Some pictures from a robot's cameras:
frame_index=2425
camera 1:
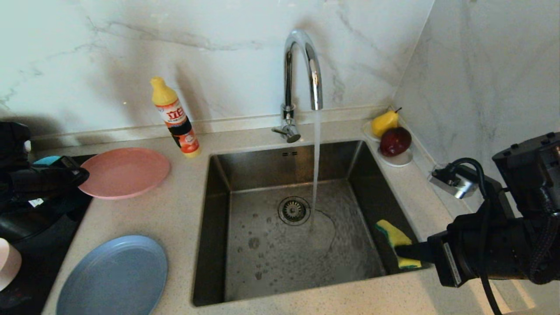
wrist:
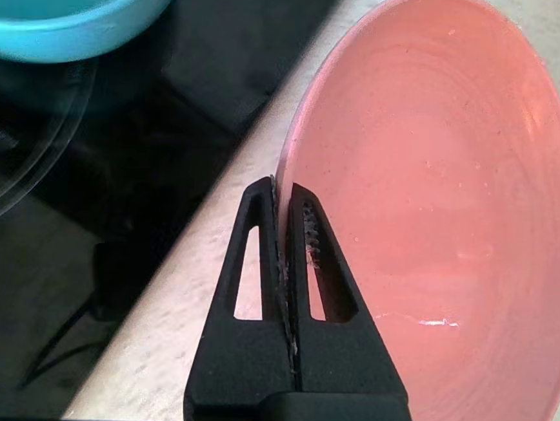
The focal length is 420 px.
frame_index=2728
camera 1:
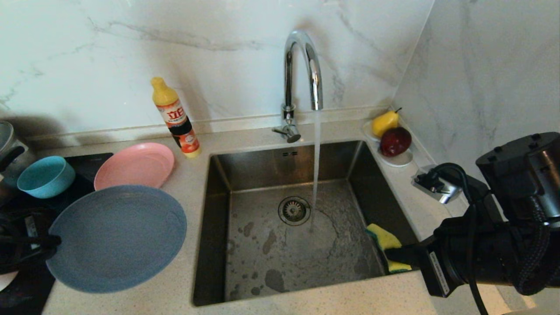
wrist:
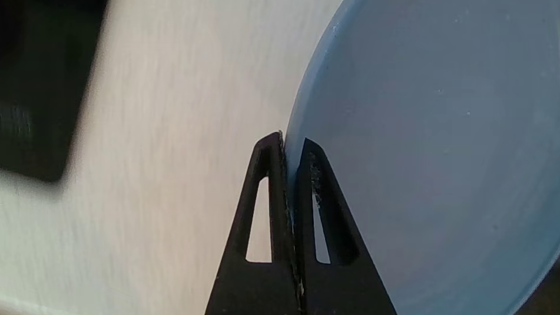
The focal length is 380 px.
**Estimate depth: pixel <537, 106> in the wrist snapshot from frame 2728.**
8.2 inches

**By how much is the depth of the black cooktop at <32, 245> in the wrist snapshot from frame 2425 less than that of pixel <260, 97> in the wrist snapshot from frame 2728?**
4.5 inches

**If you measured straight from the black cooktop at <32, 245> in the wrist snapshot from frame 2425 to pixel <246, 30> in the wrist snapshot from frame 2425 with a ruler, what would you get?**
5.4 inches

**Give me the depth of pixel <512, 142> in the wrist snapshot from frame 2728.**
8.2 inches

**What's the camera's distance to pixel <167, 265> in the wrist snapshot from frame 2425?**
7.2 inches

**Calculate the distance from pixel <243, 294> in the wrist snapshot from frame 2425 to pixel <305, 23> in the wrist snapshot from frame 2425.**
5.3 inches

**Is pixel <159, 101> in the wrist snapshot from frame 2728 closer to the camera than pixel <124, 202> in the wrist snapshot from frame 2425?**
No

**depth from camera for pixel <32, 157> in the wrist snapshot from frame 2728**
10.0 inches

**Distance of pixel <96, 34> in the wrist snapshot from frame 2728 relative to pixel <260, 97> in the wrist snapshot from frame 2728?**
4.7 inches

